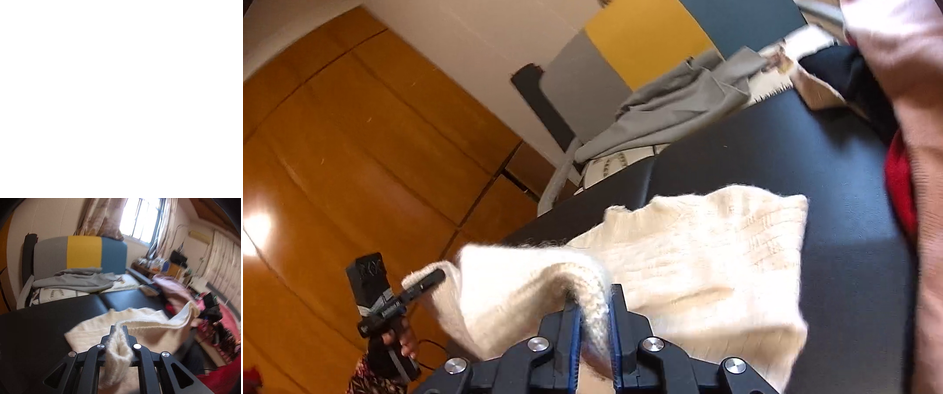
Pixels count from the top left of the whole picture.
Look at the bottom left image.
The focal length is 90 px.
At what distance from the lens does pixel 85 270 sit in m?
0.800

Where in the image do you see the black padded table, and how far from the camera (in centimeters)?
[45,318], 32.2 centimeters

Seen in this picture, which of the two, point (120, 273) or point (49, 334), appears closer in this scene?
point (49, 334)

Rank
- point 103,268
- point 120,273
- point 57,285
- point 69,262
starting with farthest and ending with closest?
point 120,273 → point 103,268 → point 69,262 → point 57,285

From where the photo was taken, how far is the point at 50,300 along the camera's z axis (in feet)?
1.775

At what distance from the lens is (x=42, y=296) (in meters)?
0.522

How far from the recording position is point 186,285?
2084mm

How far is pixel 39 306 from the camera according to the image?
0.358m

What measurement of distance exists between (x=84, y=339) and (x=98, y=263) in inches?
34.43

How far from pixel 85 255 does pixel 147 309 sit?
80.1cm

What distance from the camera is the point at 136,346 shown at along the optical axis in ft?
0.266

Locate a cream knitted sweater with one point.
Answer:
[135,318]

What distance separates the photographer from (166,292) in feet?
2.035

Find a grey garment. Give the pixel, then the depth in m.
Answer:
(75, 281), 0.717 m

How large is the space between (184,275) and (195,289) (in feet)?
1.628

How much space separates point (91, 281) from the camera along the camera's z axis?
796mm

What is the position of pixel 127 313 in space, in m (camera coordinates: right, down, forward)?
(0.042, 0.049, 0.428)

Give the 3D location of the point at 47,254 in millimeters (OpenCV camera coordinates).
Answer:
(-680, -462, 608)

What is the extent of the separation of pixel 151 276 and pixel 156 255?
56.4cm

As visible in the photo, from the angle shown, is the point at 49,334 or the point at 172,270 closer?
the point at 49,334
